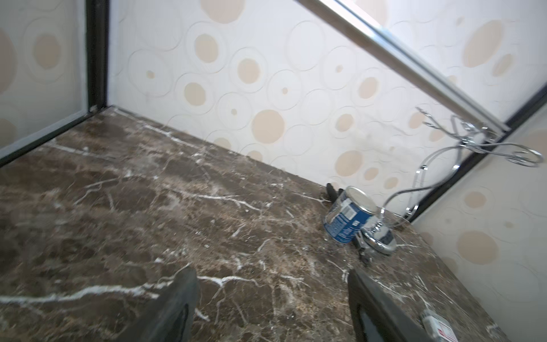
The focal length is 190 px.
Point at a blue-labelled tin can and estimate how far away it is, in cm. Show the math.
Pixel: (354, 208)
Opposite edges: (329, 234), (366, 195)
Apparent size = √((366 − 329)² + (234 − 195)²) = 54 px
Real size ≈ 12.8 cm
Distance = focal length × real size / apparent size = 190 × 12.8 / 54 = 45.0 cm
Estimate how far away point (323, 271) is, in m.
0.384
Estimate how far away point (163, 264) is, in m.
0.262
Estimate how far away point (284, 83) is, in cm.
54.0
